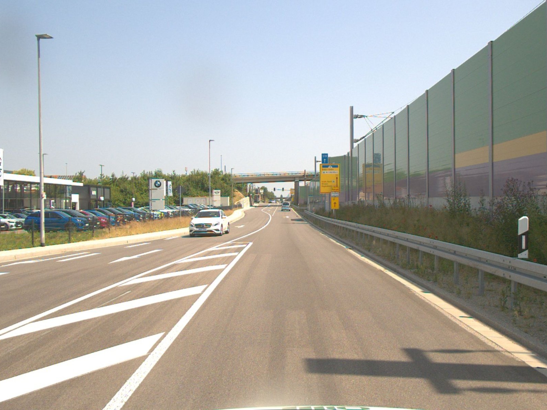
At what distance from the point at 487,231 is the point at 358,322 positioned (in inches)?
295

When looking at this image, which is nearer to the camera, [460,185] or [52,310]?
[52,310]

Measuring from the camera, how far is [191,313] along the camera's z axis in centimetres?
778

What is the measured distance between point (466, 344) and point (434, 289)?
4000 mm

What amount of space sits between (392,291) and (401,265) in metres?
4.00

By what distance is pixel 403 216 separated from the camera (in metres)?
23.7

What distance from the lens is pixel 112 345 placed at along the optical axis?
6077mm

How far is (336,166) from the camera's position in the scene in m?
50.9

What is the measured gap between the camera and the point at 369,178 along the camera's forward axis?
50905 millimetres

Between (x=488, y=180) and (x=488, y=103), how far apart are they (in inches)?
90.9

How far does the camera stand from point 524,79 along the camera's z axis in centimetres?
1457

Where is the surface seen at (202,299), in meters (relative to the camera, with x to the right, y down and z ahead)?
(-1.12, 1.44, 8.89)

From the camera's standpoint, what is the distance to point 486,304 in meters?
8.08

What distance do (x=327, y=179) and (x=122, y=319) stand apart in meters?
44.2

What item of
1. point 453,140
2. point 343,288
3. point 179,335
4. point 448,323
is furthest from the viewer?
point 453,140

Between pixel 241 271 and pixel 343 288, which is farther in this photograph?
pixel 241 271

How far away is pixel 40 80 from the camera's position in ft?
74.9

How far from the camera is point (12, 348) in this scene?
6.12 meters

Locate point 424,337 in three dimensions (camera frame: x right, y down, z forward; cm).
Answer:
(175, 146, 635)

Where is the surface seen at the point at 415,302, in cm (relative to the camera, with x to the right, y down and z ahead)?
(223, 146, 860)

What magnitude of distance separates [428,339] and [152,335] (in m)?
3.20

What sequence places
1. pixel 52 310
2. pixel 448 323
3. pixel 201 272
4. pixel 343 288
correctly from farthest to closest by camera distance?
pixel 201 272, pixel 343 288, pixel 52 310, pixel 448 323
